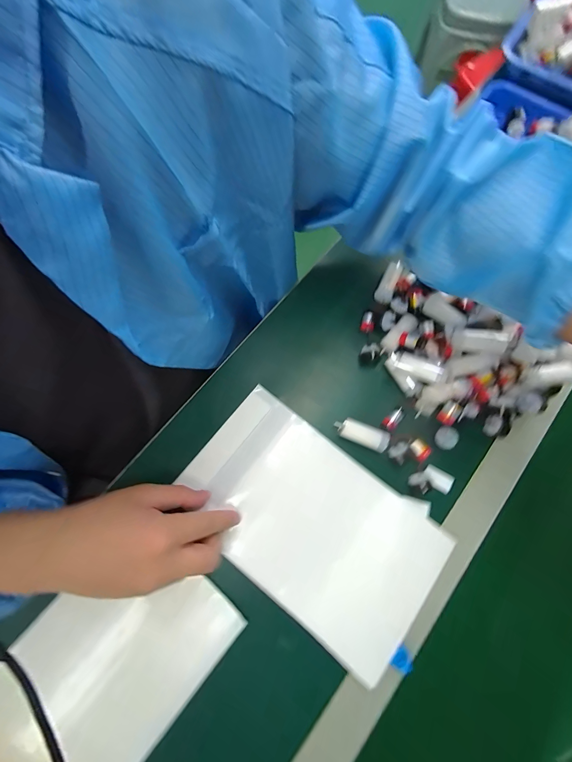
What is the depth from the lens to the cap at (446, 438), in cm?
33.5
